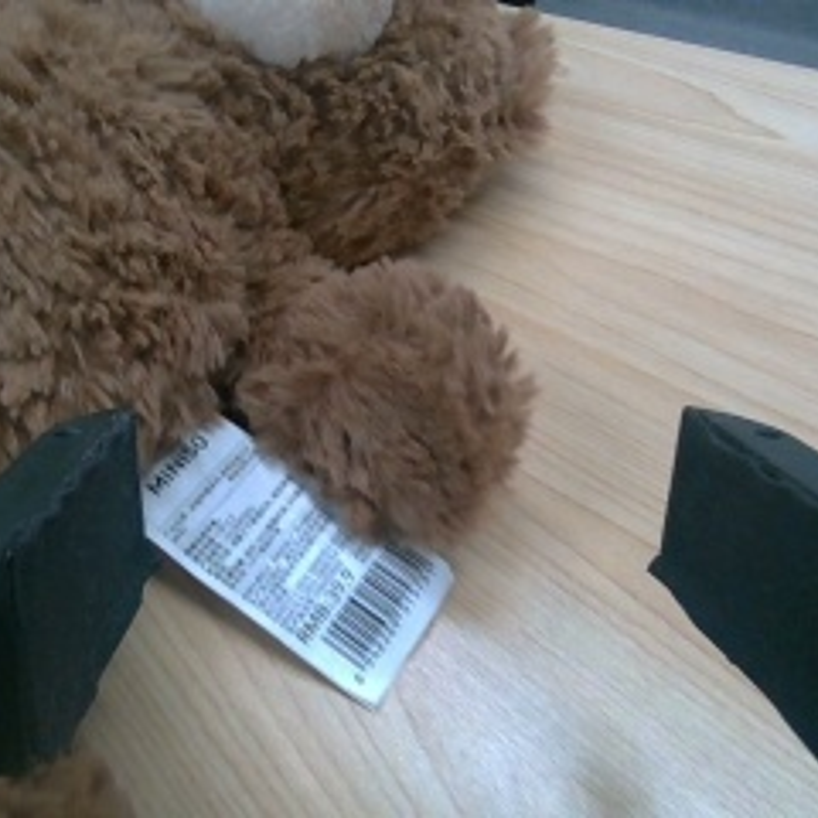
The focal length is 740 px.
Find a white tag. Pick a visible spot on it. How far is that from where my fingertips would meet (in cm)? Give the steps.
Where the fingertips would meet: at (398, 451), depth ~ 11.2 cm
White tag: at (301, 553), depth ~ 16.6 cm
Forward = object depth - fingertip depth = 16.6 - 11.2 = 5.4 cm
Right of the fingertips ~ -1.7 cm
Down from the fingertips ~ 2.6 cm
Straight-line distance = sqrt(forward**2 + right**2 + down**2) = sqrt(5.4**2 + (-1.7)**2 + 2.6**2) = 6.2 cm
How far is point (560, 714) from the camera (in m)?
0.147
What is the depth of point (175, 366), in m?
0.158
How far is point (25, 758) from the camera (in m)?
0.062
